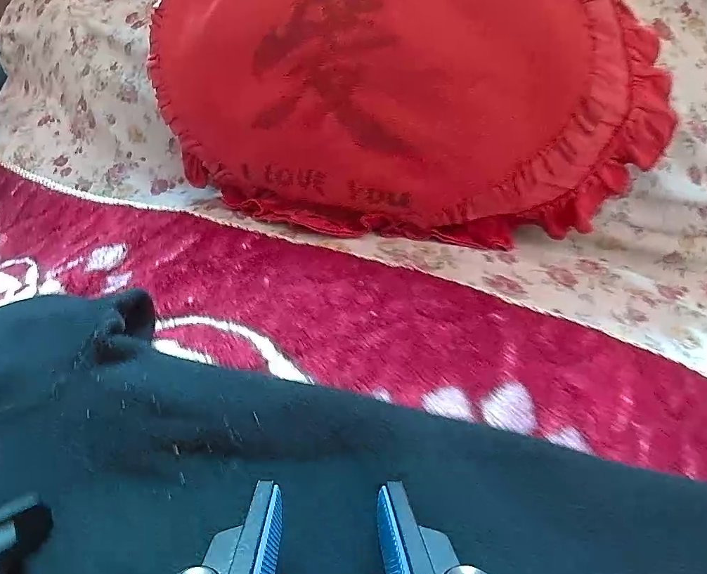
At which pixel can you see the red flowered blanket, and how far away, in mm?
[388,324], 214 mm

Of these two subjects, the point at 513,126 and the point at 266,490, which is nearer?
the point at 266,490

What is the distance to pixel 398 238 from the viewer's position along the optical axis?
1.087ft

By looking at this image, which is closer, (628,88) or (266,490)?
(266,490)

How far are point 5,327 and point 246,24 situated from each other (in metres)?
0.259

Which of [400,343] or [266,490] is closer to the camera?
[266,490]

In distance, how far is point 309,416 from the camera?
14.4cm

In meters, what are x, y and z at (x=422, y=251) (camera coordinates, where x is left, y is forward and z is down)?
(-0.050, 0.315, -0.027)

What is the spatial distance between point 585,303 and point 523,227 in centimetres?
10.5

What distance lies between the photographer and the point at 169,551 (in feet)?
0.377

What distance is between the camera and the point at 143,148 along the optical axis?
0.467 metres

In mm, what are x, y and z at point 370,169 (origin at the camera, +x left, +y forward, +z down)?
(-12, 303, -85)

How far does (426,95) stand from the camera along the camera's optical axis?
0.266 metres

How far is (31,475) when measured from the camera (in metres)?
0.133

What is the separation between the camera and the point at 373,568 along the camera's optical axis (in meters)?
0.110

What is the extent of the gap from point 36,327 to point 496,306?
247 millimetres

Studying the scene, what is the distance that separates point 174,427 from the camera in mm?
143

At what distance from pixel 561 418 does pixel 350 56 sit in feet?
0.818
